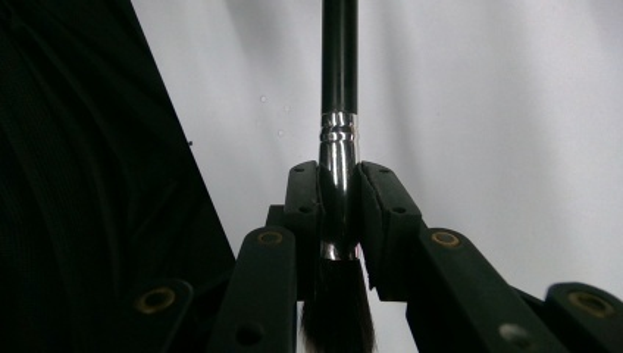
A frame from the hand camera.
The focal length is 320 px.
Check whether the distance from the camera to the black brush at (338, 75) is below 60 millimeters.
No.
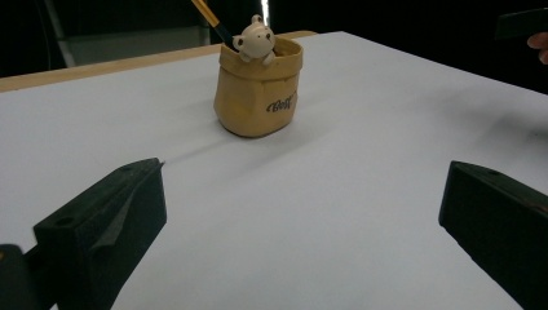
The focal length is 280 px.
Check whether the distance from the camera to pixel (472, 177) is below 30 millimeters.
No.
